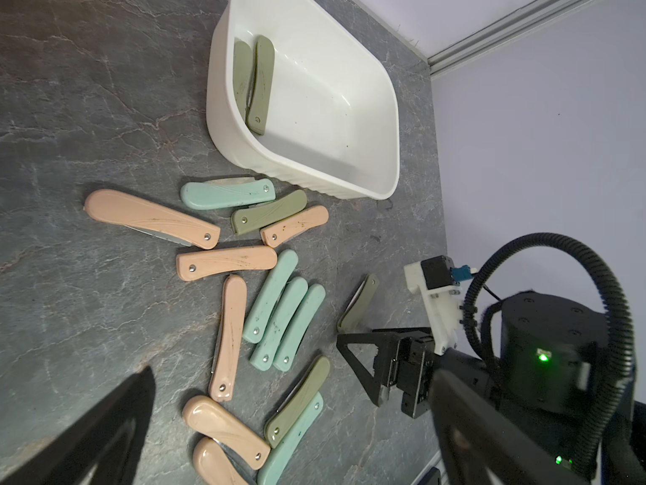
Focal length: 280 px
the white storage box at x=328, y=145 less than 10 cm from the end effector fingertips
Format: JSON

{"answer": false}

